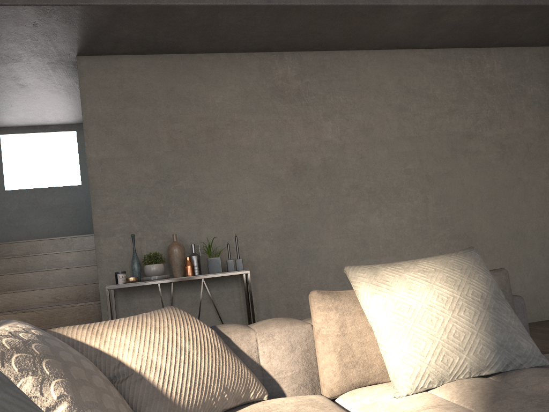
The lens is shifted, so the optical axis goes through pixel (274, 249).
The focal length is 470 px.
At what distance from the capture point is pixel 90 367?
3.50ft

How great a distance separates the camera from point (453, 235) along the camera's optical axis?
4511 mm

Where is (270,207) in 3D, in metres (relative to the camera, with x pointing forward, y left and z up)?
(4.18, 0.04, 0.37)

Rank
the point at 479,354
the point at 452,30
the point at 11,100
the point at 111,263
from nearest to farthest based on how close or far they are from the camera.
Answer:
1. the point at 479,354
2. the point at 111,263
3. the point at 452,30
4. the point at 11,100

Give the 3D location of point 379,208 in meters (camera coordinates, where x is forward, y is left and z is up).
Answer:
(4.38, -0.97, 0.38)

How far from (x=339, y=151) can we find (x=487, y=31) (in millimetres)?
1765

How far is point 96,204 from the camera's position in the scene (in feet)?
12.8

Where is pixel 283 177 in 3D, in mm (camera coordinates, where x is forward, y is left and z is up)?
(4224, -79, 643)

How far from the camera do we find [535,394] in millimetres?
1245

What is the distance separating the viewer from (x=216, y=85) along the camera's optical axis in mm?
4165

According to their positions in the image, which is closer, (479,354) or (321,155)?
(479,354)

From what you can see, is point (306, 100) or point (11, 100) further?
point (11, 100)

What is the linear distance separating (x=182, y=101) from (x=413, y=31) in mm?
2141

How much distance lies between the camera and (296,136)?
4.27 meters

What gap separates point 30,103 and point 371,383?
4635 millimetres

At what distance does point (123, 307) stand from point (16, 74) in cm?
227

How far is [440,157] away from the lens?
14.9 ft

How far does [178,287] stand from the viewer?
157 inches

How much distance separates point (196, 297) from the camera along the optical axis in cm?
400

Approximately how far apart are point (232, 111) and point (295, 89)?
617 mm

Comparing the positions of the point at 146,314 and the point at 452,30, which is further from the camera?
the point at 452,30

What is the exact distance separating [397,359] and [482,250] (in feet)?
11.6

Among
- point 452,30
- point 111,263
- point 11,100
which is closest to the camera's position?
point 111,263
